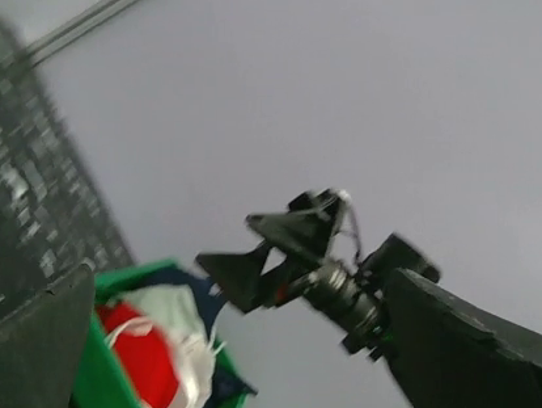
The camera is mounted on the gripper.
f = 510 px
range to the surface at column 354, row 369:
0.86 m.
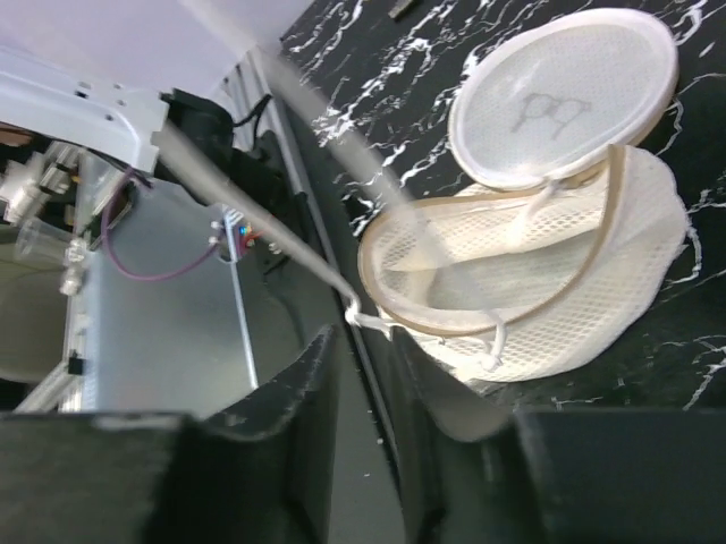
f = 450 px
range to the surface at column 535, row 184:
0.30 m.
